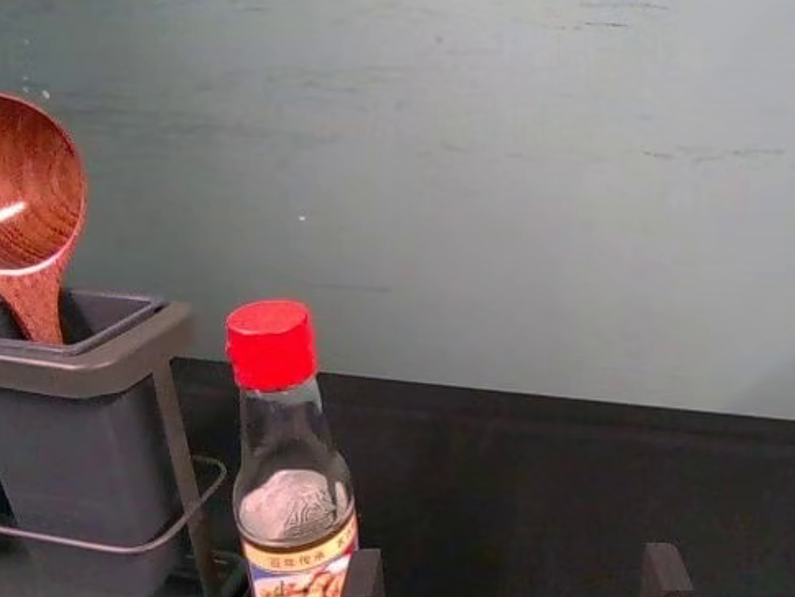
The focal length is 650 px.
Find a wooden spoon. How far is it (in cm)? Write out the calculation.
Position in the image: (15, 178)
Endpoints: (15, 97), (15, 318)
Span in pixels = 318 - 97 = 221 px
Physical span ~ 8.4 cm
Depth = focal length * physical span / span in pixels = 650 * 8.4 / 221 = 24.7 cm
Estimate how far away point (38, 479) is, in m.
0.26
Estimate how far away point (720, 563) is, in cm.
37.5
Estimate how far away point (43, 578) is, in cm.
32.1
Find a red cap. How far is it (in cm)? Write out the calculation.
Position in the image: (270, 347)
Endpoints: (264, 301), (276, 389)
Span in pixels = sqrt((276 - 264)**2 + (389 - 301)**2) = 89 px
Physical span ~ 3.3 cm
Depth = focal length * physical span / span in pixels = 650 * 3.3 / 89 = 24.1 cm
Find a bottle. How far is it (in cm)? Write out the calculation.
Position in the image: (293, 490)
Endpoints: (233, 486), (343, 461)
Span in pixels = sqrt((343 - 233)**2 + (486 - 461)**2) = 113 px
Physical span ~ 4.5 cm
Depth = focal length * physical span / span in pixels = 650 * 4.5 / 113 = 25.9 cm
